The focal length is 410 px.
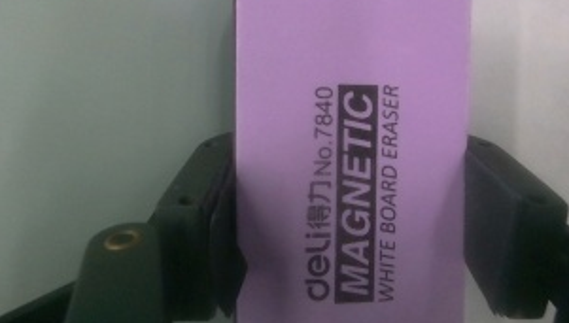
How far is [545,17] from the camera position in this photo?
0.156 metres

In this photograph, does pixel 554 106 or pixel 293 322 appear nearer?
pixel 293 322

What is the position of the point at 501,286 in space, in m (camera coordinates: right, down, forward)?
(0.039, 0.022, 0.072)

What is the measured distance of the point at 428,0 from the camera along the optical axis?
0.077 meters

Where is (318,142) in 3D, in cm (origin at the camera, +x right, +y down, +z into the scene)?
(0.7, -0.4, 8.2)

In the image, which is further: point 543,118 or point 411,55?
point 543,118

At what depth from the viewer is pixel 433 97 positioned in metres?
0.079

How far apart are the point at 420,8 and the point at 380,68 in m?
0.014

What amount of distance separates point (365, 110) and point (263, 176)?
0.081 ft

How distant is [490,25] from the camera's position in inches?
6.42

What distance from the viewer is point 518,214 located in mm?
65

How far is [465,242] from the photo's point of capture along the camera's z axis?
83 mm

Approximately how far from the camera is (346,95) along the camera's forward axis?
3.16 inches

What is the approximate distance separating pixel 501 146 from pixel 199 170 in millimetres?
119

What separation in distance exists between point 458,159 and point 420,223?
1.5 centimetres

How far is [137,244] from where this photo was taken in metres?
0.067
